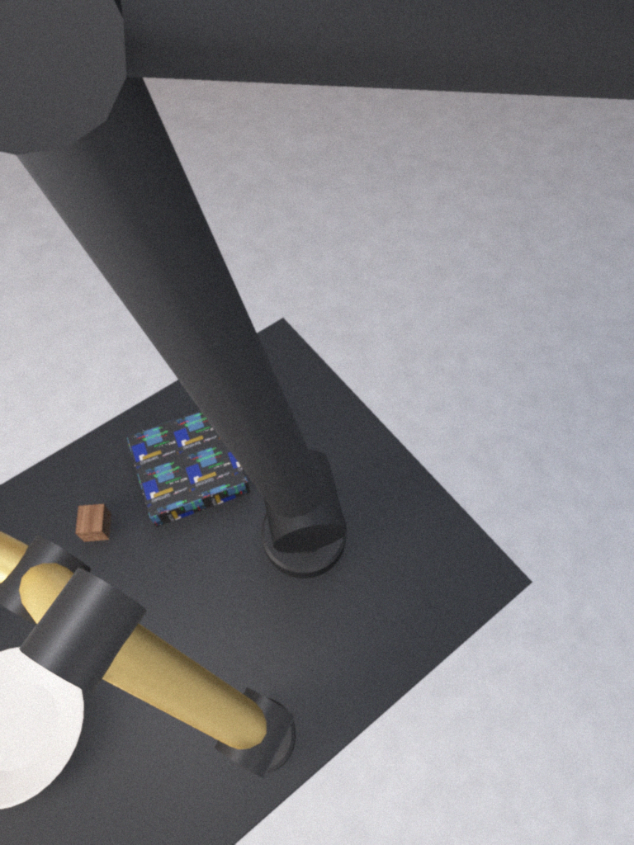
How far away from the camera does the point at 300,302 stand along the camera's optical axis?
2.137m

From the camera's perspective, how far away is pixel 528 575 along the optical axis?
65.32 inches

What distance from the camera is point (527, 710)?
149.6 centimetres

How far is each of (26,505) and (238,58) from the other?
2.604 feet

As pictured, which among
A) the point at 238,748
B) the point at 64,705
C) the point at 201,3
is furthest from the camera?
the point at 64,705

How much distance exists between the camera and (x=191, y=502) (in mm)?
841

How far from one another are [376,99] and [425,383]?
4.946ft

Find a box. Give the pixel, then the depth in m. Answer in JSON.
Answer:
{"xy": [185, 468], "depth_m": 0.866}

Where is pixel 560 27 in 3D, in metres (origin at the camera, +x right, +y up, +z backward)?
(0.103, 0.167, -0.259)

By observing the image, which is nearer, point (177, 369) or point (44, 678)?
point (177, 369)

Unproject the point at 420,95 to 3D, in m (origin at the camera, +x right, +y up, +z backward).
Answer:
(0.462, 1.461, -2.724)

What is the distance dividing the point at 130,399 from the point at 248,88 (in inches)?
65.89

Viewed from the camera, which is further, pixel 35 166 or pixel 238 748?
pixel 238 748

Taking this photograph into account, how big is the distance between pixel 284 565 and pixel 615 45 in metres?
0.662

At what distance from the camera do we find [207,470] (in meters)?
0.864

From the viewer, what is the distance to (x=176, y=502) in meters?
0.841

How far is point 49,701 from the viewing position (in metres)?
0.749

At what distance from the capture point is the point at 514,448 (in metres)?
1.850
